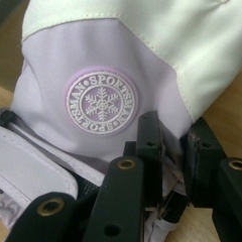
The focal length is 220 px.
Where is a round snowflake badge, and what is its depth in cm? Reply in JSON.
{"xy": [101, 102], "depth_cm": 8.4}
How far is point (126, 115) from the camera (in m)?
0.086
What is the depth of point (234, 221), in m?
0.065
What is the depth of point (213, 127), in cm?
16.5
